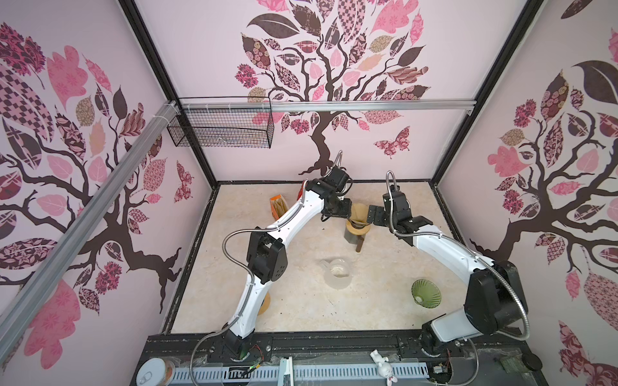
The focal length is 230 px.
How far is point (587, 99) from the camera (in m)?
0.580
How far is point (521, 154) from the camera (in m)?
0.765
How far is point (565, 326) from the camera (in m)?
0.647
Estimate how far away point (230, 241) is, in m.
0.540
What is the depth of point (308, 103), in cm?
94.9
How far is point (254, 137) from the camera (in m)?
0.864
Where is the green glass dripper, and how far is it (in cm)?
(425, 293), 84.4 cm
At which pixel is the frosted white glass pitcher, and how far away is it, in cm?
(338, 274), 91.6 cm
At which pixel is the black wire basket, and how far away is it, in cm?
(209, 123), 96.3 cm
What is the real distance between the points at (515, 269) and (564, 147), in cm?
43.7
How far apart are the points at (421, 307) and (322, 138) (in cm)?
78.8
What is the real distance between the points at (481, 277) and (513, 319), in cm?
10.6
